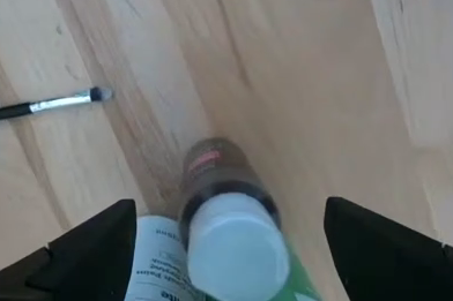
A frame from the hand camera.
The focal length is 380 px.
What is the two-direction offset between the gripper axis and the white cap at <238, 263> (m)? Move the gripper 0.001 m to the right and 0.005 m down.
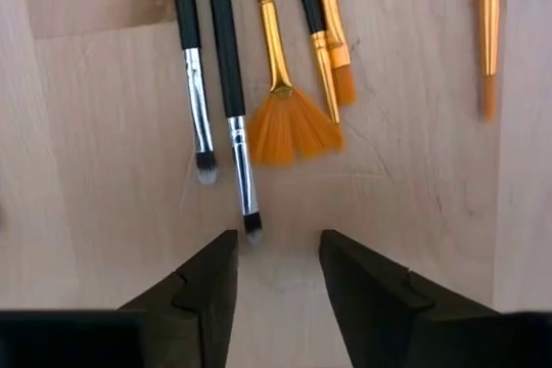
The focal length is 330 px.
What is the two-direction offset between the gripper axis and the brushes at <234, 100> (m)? Move the gripper 0.014 m to the left and 0.045 m up.
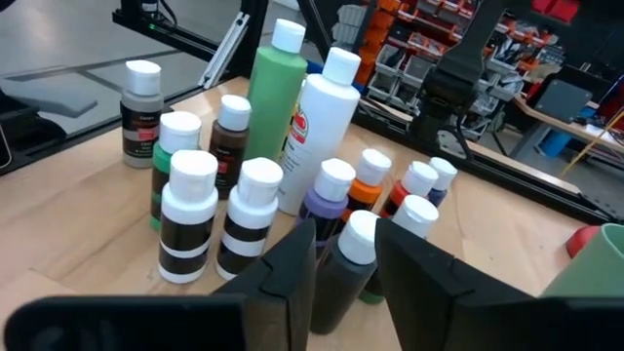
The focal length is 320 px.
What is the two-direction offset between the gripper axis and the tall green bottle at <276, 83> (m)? Move the gripper 0.046 m to the left and 0.034 m up.
